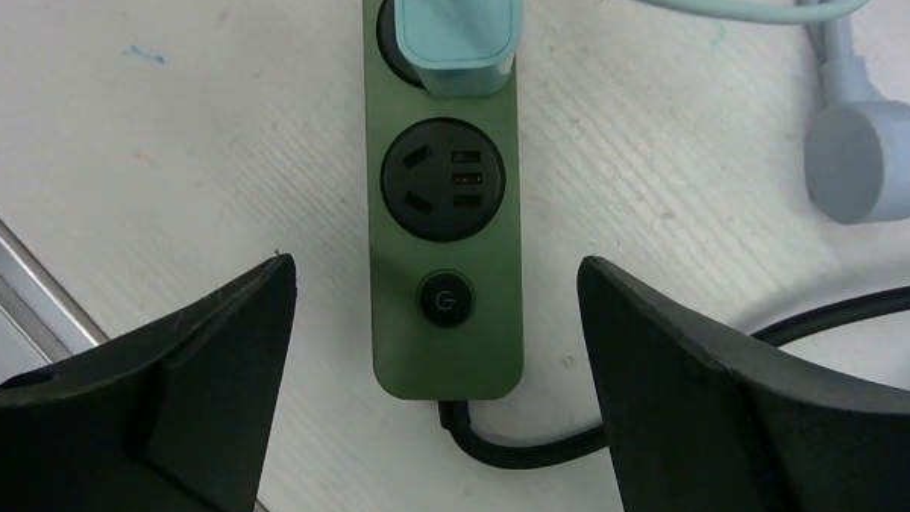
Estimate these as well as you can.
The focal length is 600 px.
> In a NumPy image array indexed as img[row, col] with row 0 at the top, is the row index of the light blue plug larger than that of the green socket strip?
no
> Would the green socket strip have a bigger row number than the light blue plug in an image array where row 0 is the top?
yes
